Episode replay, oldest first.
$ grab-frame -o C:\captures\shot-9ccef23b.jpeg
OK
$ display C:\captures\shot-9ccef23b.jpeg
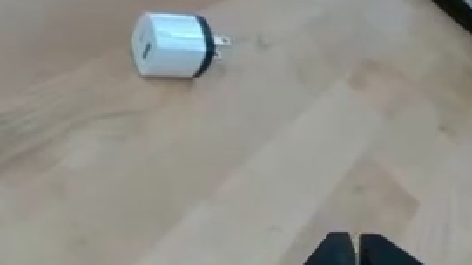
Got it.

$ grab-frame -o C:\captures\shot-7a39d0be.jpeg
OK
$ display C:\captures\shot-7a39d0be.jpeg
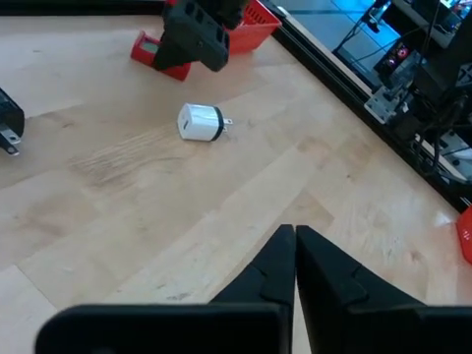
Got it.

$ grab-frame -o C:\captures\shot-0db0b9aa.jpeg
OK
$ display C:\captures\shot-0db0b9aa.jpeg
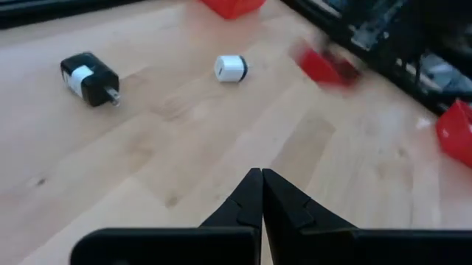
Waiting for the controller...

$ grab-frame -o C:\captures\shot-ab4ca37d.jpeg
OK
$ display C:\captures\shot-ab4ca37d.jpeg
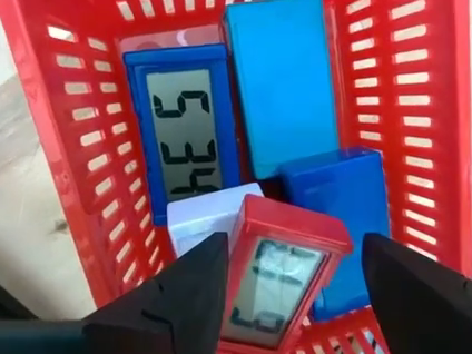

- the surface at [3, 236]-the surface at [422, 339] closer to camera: the surface at [422, 339]
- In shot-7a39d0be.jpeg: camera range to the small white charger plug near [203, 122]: 11.8 inches
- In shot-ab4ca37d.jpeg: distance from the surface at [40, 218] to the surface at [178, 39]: 3.9 inches
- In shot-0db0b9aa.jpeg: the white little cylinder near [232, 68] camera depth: 11.9 inches
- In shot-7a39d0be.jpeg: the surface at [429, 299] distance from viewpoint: 13.5 inches
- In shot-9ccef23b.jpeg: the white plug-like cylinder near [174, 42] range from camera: 11.7 inches
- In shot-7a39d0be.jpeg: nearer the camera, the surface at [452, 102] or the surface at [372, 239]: the surface at [372, 239]
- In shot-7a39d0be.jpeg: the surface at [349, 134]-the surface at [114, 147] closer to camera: the surface at [114, 147]
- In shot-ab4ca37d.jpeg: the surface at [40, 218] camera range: 6.5 inches
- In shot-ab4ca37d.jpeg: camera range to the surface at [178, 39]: 5.9 inches
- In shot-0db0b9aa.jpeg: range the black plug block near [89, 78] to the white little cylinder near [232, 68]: 6.3 inches
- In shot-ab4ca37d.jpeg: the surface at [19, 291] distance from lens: 6.9 inches
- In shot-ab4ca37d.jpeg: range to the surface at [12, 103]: 6.0 inches
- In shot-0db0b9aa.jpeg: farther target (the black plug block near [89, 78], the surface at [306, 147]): the surface at [306, 147]
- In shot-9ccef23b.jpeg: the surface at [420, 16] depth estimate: 20.7 inches
